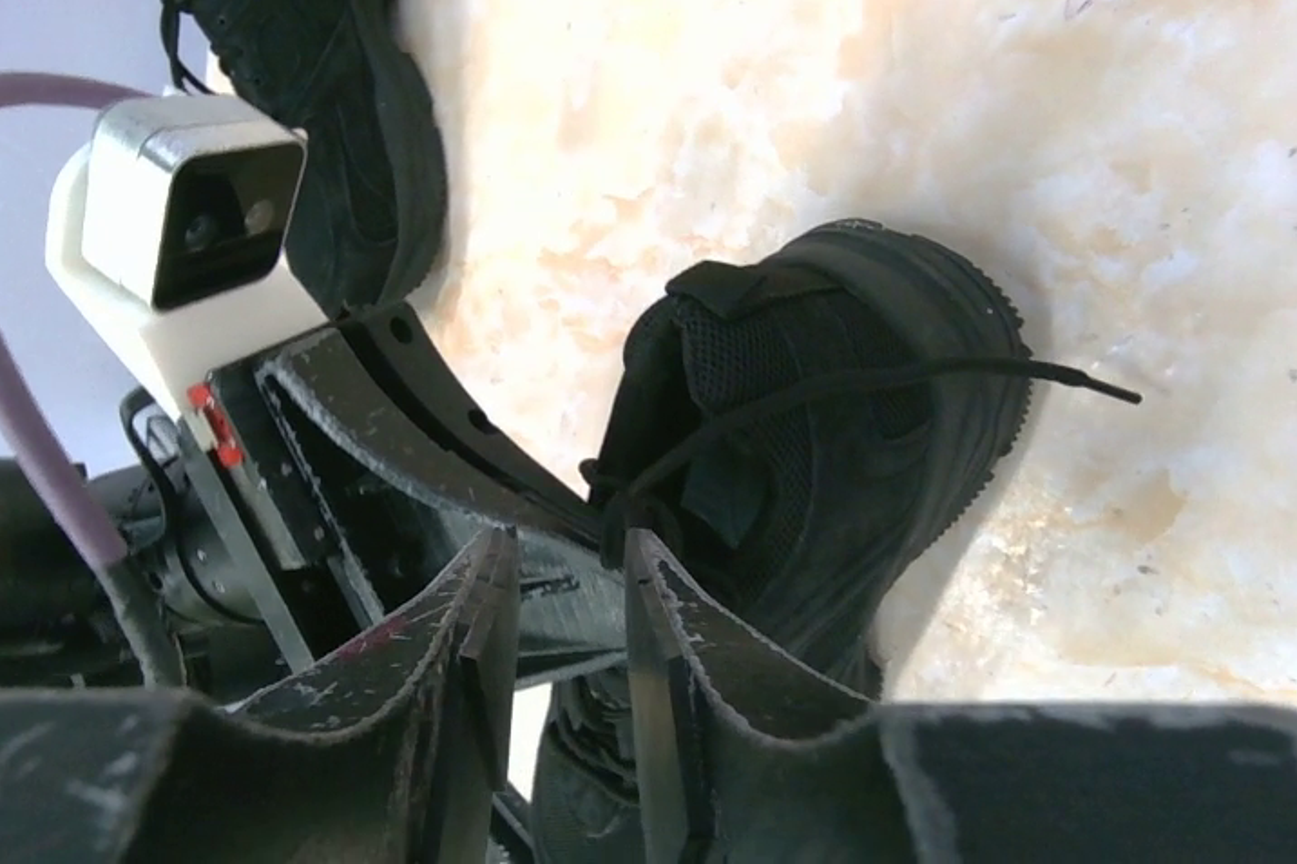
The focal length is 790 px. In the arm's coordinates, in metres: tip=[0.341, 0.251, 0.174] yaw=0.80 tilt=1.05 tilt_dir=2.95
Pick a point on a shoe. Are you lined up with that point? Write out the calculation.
Shoe: at (317, 66)
Where the gripper would land if it went straight down: (737, 509)
Offset right in the image: about -0.255 m
Offset up in the image: about 0.187 m
Image right, in the arm's axes = (cos(yaw), sin(yaw)) = (cos(0.80), sin(0.80)) = (0.697, 0.717)
Image up, in the arm's axes = (-sin(yaw), cos(yaw)) = (-0.717, 0.697)
Move = offset right * image right + offset up * image up = -0.255 * (0.697, 0.717) + 0.187 * (-0.717, 0.697) = (-0.312, -0.052) m
New position = tip + move = (0.341, 0.251) + (-0.312, -0.052) = (0.029, 0.199) m
Length of the move = sqrt((-0.312)^2 + (-0.052)^2) = 0.316 m
Lined up (within 0.02 m)? 0.316 >= 0.02, so no
